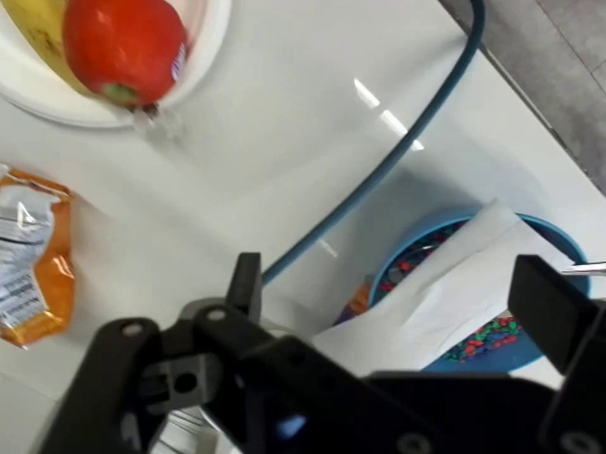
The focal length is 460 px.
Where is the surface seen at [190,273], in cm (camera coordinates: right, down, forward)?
(-10.8, 4.5, 44.4)

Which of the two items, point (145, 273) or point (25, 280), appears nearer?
point (25, 280)

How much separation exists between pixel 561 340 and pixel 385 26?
0.847 ft

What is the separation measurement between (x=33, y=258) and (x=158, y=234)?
0.333 ft

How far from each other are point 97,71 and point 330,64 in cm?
15.8

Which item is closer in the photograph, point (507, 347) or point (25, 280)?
point (25, 280)

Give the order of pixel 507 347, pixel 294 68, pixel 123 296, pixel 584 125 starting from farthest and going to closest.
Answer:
pixel 584 125 > pixel 123 296 > pixel 507 347 > pixel 294 68

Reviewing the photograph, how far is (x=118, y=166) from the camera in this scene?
38.7cm

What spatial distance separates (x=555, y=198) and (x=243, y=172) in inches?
10.19

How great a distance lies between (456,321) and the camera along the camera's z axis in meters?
0.374

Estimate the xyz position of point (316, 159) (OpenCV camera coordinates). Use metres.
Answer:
(0.011, -0.055, 0.377)

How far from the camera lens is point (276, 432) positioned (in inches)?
4.01

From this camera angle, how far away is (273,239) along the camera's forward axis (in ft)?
1.375

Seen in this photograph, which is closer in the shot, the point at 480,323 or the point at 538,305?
the point at 538,305

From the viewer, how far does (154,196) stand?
0.401m

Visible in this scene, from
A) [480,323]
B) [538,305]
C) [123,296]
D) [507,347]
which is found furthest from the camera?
[123,296]

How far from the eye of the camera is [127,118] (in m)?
0.351

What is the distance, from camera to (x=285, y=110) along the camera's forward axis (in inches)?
14.07

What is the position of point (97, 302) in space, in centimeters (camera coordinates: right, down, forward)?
(-20.9, 7.7, 46.7)

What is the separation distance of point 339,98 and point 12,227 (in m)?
0.271

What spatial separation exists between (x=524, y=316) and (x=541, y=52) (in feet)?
4.068

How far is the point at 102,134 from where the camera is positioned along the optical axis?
1.221 feet

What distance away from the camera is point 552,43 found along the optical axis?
1.160m
